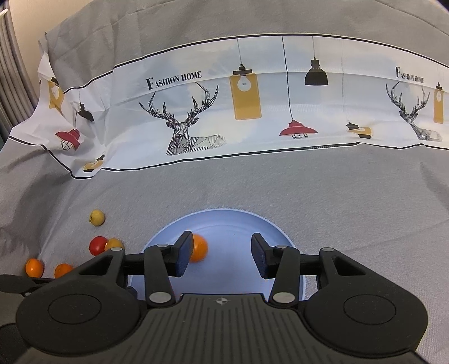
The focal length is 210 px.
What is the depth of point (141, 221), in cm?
31.0
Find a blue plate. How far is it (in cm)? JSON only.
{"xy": [228, 269], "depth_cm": 23.6}
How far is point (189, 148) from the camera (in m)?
0.424
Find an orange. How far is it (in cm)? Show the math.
Location: (200, 244)
Edges: (198, 261), (200, 235)
Size in pixels = sqrt((200 - 198)^2 + (261 - 235)^2) = 26 px
Actual size ≈ 3.2 cm
Distance = focal length * actual size / size in pixels = 210 * 3.2 / 26 = 25.8 cm
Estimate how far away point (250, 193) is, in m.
0.316
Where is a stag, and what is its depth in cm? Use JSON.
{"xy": [183, 143], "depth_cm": 44.2}
